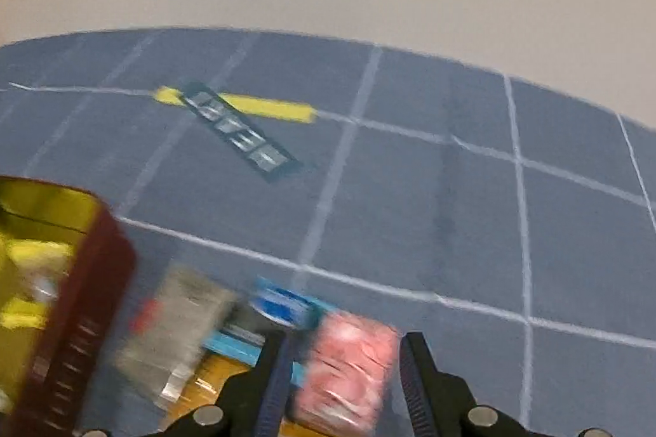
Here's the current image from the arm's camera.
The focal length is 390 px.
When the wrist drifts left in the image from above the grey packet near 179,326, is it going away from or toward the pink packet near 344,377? away from
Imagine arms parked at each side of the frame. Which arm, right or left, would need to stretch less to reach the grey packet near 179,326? left
